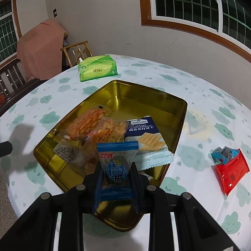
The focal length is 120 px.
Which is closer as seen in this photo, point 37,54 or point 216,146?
point 216,146

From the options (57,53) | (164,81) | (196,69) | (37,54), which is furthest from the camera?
(57,53)

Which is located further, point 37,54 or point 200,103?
point 37,54

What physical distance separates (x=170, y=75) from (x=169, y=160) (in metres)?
0.382

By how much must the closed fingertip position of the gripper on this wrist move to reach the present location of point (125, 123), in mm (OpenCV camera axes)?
(9, -49, 46)

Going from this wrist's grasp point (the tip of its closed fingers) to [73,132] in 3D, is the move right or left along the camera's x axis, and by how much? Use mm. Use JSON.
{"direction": "left", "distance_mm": 69}

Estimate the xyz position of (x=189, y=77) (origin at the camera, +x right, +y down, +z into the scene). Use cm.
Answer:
(26.7, -20.2, 41.0)

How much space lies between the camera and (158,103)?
249 millimetres

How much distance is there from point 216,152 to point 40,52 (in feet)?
7.254

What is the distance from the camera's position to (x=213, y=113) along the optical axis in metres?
0.260

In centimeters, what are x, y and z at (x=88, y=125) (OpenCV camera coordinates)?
(-5.7, 0.0, 17.4)

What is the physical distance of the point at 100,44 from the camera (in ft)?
4.358

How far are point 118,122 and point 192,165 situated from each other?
0.144 metres

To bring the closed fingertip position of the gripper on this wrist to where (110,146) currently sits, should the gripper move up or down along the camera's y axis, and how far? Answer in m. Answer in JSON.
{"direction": "up", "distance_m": 0.024}

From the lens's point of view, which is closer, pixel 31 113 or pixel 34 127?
pixel 34 127

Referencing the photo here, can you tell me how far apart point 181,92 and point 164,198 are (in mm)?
326

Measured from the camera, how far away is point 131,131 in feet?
0.534

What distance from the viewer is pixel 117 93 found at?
0.283 m

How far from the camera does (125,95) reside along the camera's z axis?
28.0 centimetres

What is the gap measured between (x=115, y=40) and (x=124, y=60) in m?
0.985

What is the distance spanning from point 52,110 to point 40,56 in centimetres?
186.1

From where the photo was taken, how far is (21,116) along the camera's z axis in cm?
27.4

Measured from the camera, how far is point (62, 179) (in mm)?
159

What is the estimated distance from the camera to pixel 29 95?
36.7 cm

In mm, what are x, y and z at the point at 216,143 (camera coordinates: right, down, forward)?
(196, 34, 197)

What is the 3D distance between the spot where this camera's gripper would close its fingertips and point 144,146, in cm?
4.0

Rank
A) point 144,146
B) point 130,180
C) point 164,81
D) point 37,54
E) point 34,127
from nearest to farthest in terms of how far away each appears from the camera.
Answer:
point 130,180 → point 144,146 → point 34,127 → point 164,81 → point 37,54
